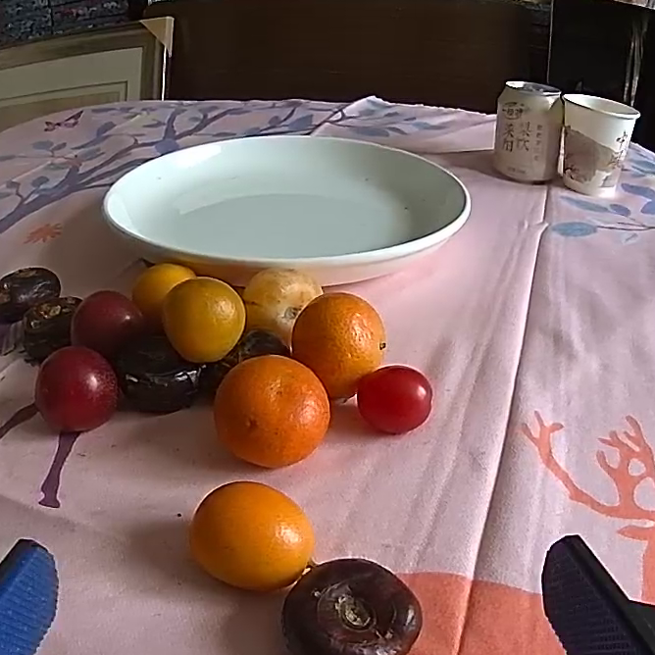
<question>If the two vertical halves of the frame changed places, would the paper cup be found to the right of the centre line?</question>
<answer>no</answer>
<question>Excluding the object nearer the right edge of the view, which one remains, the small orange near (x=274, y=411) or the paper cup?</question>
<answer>the small orange</answer>
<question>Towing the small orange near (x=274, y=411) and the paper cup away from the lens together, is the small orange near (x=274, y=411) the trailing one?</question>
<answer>yes</answer>
